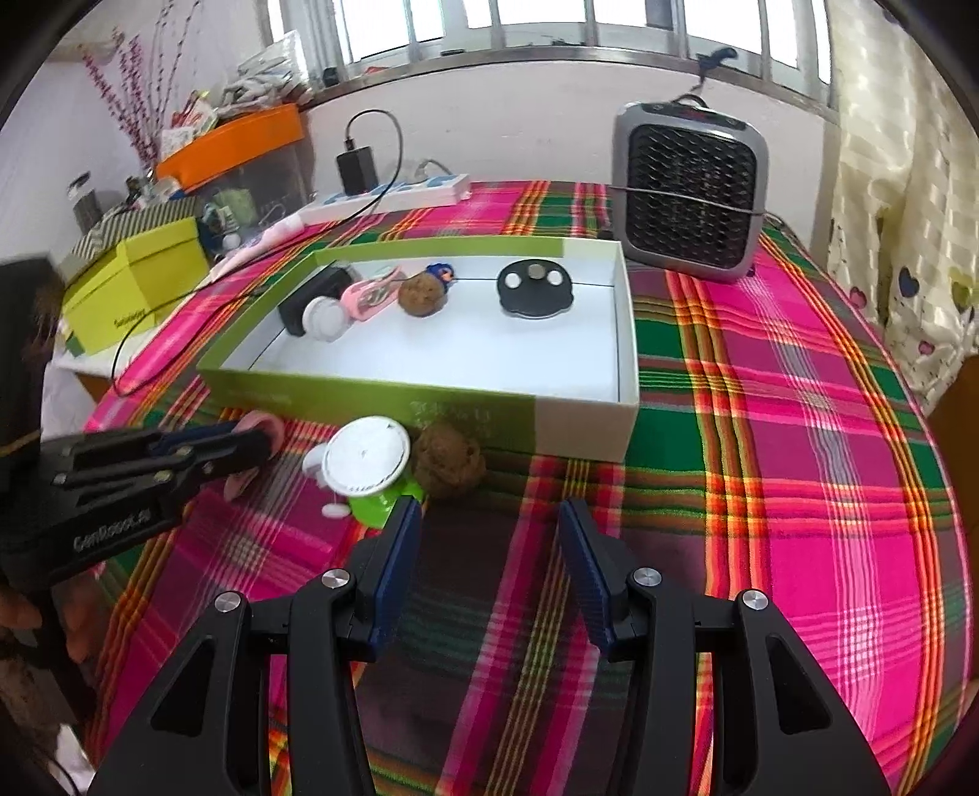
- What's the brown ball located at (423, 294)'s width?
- 2.9 cm
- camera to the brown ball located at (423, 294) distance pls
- 22.2 cm
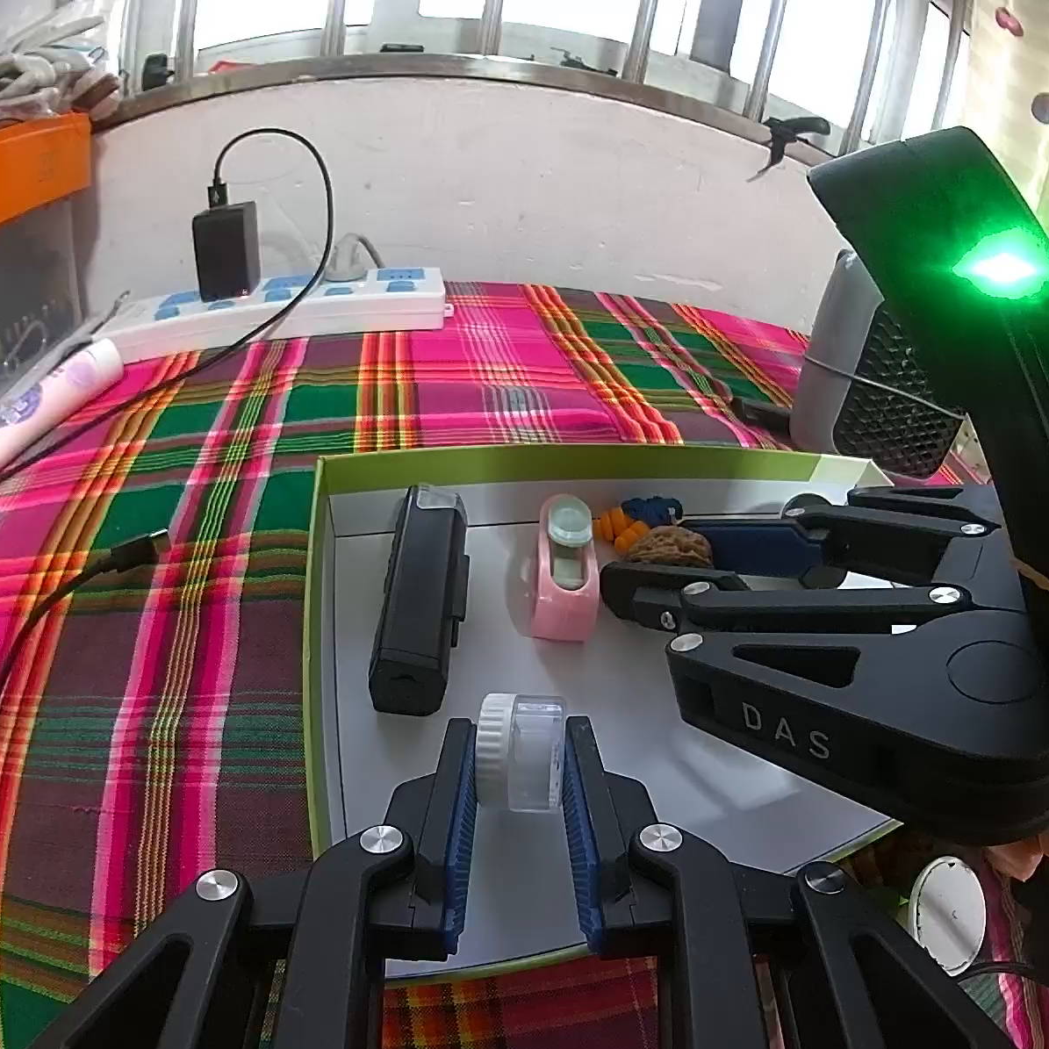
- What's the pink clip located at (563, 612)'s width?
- 1.8 cm
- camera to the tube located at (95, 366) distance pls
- 22.7 cm
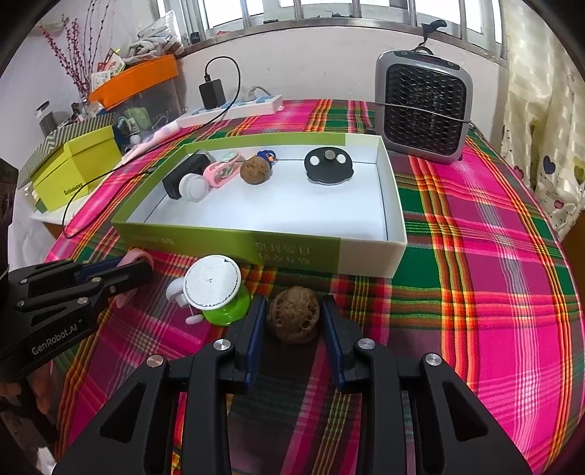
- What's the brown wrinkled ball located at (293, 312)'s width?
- 2.5 cm
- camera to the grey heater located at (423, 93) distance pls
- 16.6 cm
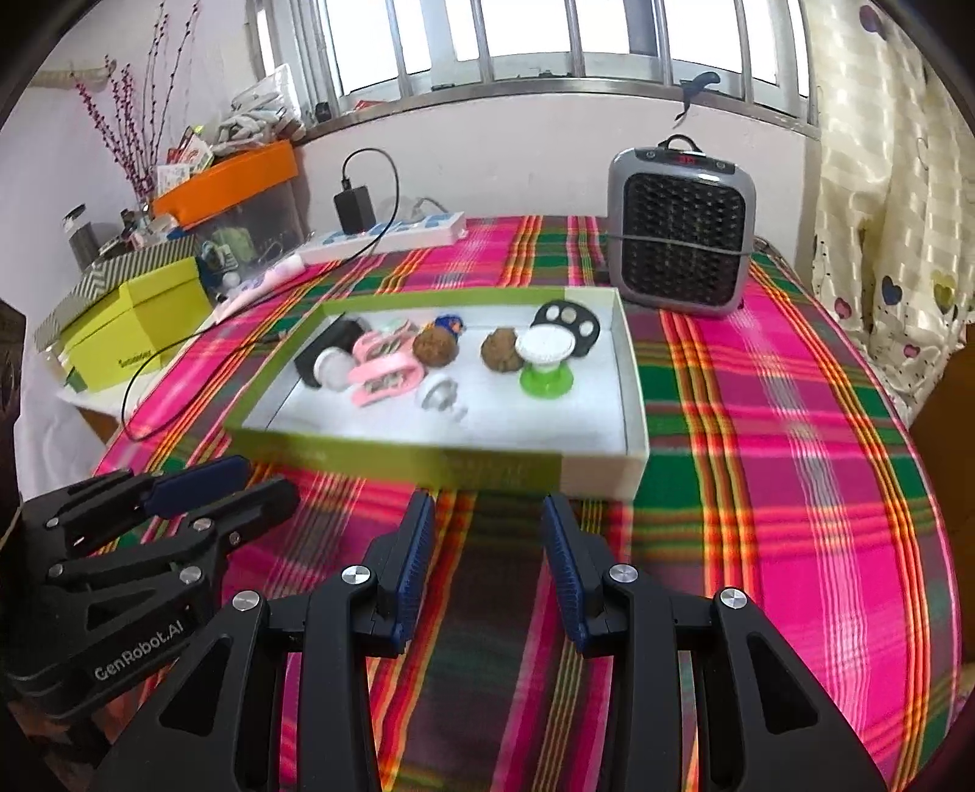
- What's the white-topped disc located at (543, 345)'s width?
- 3.3 cm
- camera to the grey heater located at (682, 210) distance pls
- 21.2 cm
